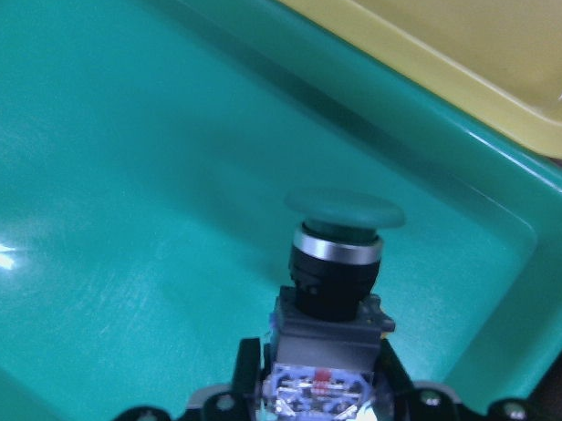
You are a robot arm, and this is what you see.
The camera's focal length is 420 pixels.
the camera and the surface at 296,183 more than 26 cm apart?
No
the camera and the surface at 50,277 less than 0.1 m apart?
No
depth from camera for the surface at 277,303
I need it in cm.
Approximately 14.4 cm
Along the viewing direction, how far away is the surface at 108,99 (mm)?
Approximately 206 mm
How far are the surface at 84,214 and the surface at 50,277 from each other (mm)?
Approximately 37 mm
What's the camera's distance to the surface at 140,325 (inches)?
Approximately 8.3 in
